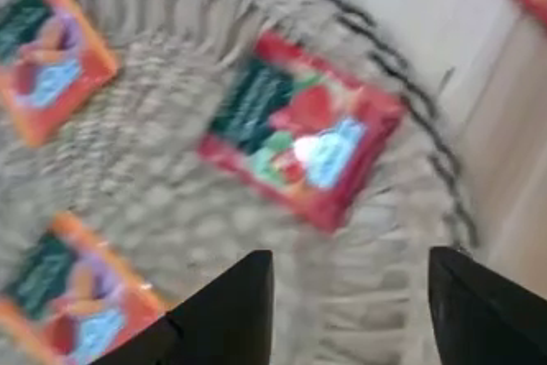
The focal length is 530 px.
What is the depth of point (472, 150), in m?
0.229
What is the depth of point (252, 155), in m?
0.241
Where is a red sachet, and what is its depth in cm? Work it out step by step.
Pixel: (304, 122)
Edges: (230, 90), (369, 169)
Apparent span = sqrt((369 - 230)^2 + (169 - 90)^2) = 160 px
Real span: about 7.3 cm
Distance = focal length * real span / apparent span = 530 * 7.3 / 160 = 24.2 cm
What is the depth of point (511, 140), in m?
0.225
